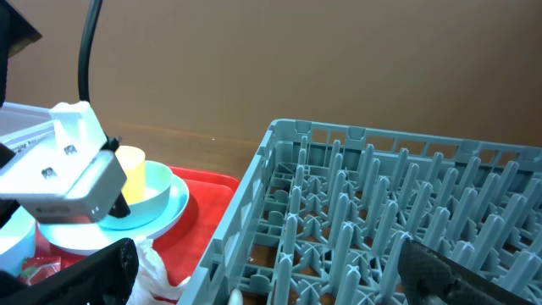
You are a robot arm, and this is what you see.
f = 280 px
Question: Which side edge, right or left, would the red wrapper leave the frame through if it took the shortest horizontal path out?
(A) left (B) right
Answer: (A)

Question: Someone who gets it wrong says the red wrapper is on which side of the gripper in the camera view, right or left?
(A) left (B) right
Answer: (B)

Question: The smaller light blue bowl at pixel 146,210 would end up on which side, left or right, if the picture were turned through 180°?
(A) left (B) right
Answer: (B)

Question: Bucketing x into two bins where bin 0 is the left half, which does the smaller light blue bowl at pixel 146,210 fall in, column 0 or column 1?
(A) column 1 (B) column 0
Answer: (B)

